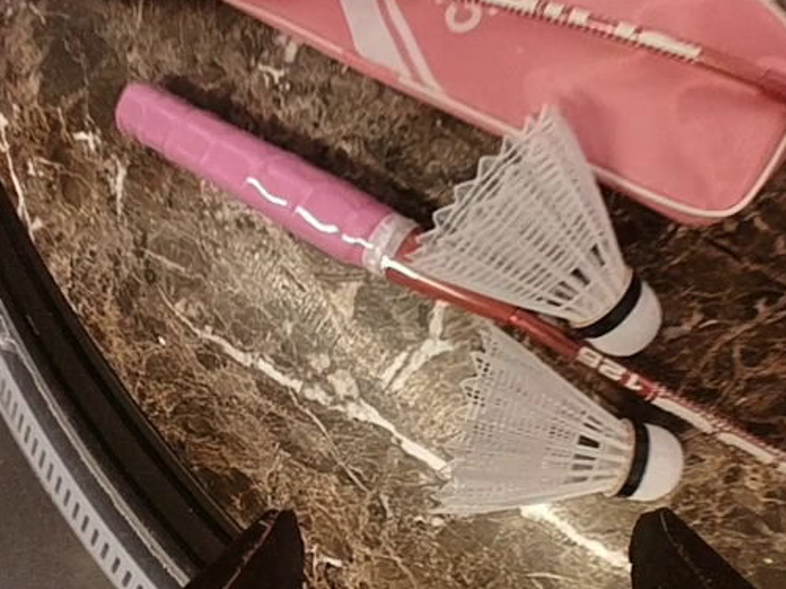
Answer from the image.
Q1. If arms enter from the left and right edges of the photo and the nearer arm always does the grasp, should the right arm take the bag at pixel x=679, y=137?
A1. yes

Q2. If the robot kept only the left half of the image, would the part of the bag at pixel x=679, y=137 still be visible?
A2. no

